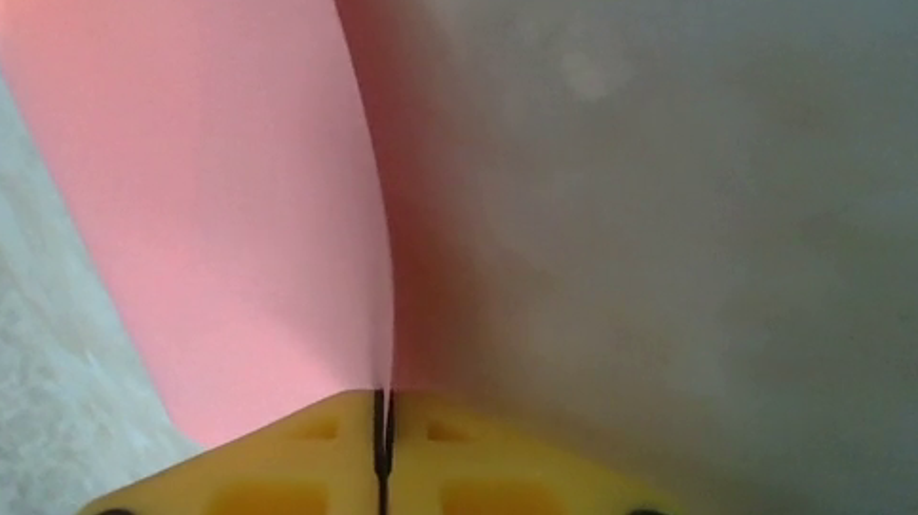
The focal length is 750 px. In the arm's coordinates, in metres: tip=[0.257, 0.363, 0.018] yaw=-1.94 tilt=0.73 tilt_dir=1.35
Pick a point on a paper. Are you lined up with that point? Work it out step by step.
Paper: pixel (192, 101)
Where the gripper would land if lowered straight down: (423, 394)
Offset right in the image ~ -0.042 m
Offset up in the image ~ 0.030 m
Image right, in the arm's axes = (cos(yaw), sin(yaw)) = (cos(-1.94), sin(-1.94)) = (-0.361, -0.933)
Image up, in the arm's axes = (-sin(yaw), cos(yaw)) = (0.933, -0.361)
Move = offset right * image right + offset up * image up = -0.042 * (-0.361, -0.933) + 0.030 * (0.933, -0.361) = (0.043, 0.028) m
Goal = tip + move = (0.257, 0.363) + (0.043, 0.028) = (0.300, 0.391) m
Distance to move = sqrt(0.043**2 + 0.028**2) = 0.051 m
Lined up (within 0.02 m)? 0.051 >= 0.02, so no
